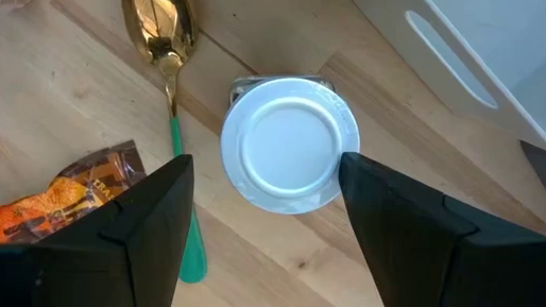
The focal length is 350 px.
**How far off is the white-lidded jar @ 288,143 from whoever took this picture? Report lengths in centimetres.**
10.9 cm

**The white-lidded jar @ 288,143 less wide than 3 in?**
yes

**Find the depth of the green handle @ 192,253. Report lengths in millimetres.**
227 mm

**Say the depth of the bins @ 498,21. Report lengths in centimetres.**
20.4 cm

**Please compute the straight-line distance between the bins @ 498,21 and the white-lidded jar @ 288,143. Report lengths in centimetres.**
17.9 cm

